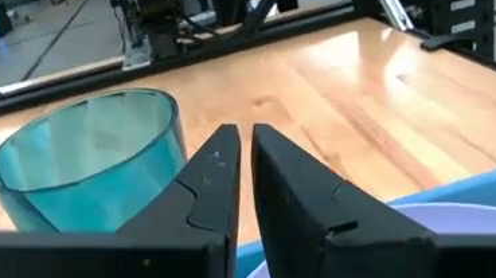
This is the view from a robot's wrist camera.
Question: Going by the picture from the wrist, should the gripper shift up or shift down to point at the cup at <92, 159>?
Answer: That's a move down.

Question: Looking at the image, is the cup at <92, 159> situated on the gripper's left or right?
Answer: Left!

